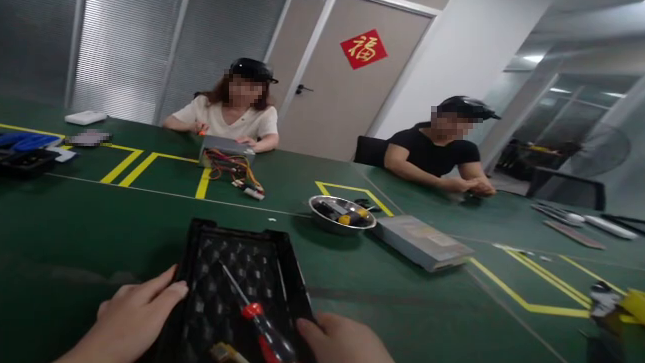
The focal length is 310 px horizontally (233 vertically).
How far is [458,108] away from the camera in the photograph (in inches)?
60.88

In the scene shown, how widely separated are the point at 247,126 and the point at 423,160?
1.054 metres

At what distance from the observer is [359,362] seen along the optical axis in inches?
13.72

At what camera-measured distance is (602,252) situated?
1.326 meters

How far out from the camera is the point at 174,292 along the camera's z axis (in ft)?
1.144

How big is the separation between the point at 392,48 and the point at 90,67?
3502 millimetres

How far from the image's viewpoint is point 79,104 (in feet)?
9.940

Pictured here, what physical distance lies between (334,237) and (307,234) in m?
0.065

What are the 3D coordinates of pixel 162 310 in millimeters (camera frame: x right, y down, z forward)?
(-165, 173, 315)

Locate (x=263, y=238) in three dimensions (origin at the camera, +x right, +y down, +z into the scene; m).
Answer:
(-0.112, 0.133, 0.574)

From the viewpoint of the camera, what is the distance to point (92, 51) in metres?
2.952

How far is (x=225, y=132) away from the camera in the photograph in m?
1.374

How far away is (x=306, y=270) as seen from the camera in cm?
59.1

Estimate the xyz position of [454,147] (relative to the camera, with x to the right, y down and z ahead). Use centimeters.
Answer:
(66.0, -25.3, 178.3)

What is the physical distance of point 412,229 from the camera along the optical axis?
0.842 m
